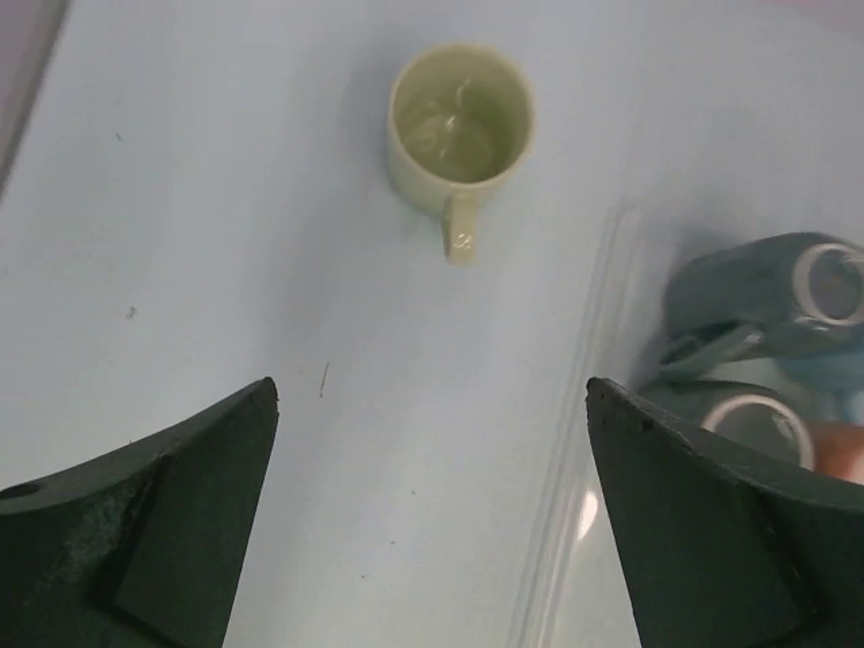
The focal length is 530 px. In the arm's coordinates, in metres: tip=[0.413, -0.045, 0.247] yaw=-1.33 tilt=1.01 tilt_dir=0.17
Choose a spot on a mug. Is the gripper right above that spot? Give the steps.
Mug: pixel (461, 114)
Going straight down, the gripper lands at: (399, 393)
Offset right in the picture ≈ 0.040 m
Offset up in the picture ≈ 0.194 m
Picture right, in the arm's axes = (cos(yaw), sin(yaw)) = (cos(-1.33), sin(-1.33)) = (0.238, -0.971)
Picture up, in the arm's axes = (-sin(yaw), cos(yaw)) = (0.971, 0.238)
Move = offset right × picture right + offset up × picture up = 0.040 × (0.238, -0.971) + 0.194 × (0.971, 0.238) = (0.198, 0.007) m
New position = tip + move = (0.413, -0.045) + (0.198, 0.007) = (0.611, -0.038) m
Length of the move = √(0.198² + 0.007²) = 0.198 m
Lined up (within 0.02 m)? 0.198 ≥ 0.02, so no
